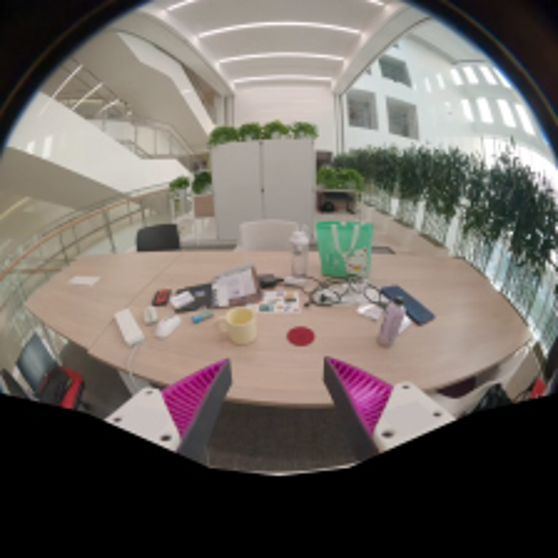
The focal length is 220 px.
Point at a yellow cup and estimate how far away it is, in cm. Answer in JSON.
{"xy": [240, 317], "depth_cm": 69.7}
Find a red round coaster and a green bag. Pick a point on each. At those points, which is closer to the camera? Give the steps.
Red round coaster: pixel (297, 335), depth ~ 69.4 cm
Green bag: pixel (345, 247), depth ~ 96.1 cm
Compare the depths: 69.4 < 96.1
Answer: red round coaster
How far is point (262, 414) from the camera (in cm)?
136.8
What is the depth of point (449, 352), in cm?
54.1
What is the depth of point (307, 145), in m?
2.73
